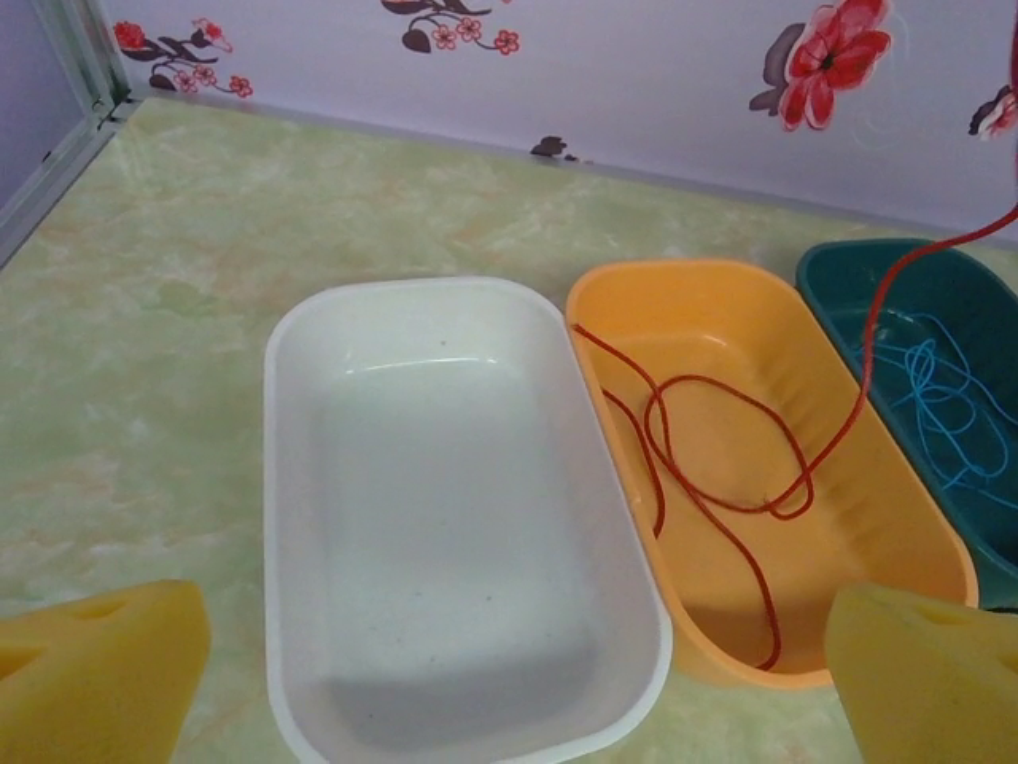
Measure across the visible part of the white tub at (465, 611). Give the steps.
Real span ≈ 16.1 cm
Edge pixels: (266, 524), (628, 517)
Span in the image = √((628 - 266)² + (524 - 517)²) = 362 px
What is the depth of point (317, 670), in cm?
28.1
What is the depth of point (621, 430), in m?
0.385
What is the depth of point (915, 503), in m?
0.321
